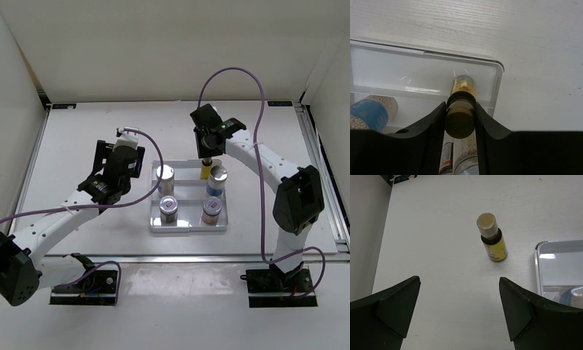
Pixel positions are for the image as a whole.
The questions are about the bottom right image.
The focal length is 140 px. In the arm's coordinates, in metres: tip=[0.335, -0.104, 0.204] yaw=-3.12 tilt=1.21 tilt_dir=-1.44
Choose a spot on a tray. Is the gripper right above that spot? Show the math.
Tray: pixel (539, 251)
Spot straight below the gripper: (486, 296)
Error right in the image ≈ 0.118 m
Error up in the image ≈ 0.084 m
Image right, in the arm's axes = (cos(yaw), sin(yaw)) = (cos(-3.12), sin(-3.12)) = (-1.000, -0.022)
Image up, in the arm's axes = (-sin(yaw), cos(yaw)) = (0.022, -1.000)
Move = error right · image right + error up · image up = 0.118 · (-1.000, -0.022) + 0.084 · (0.022, -1.000) = (-0.116, -0.087) m
Target = tip + move = (0.335, -0.104) + (-0.116, -0.087) = (0.219, -0.191) m
Length of the move = √((-0.116)² + (-0.087)²) = 0.145 m
Lined up (within 0.02 m)? 0.145 ≥ 0.02, so no
